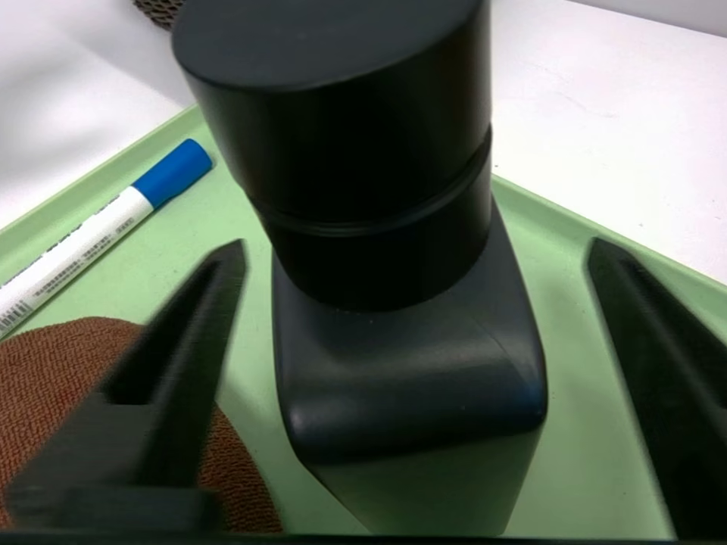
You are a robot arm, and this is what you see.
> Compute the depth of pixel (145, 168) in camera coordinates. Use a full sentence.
Pixel (145, 168) sits 26.5 cm from the camera.
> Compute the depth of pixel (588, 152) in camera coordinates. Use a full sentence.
Pixel (588, 152) sits 22.4 cm from the camera.
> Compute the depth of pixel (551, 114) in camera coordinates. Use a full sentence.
Pixel (551, 114) sits 24.4 cm from the camera.
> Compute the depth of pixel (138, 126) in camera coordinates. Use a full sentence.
Pixel (138, 126) sits 30.1 cm from the camera.
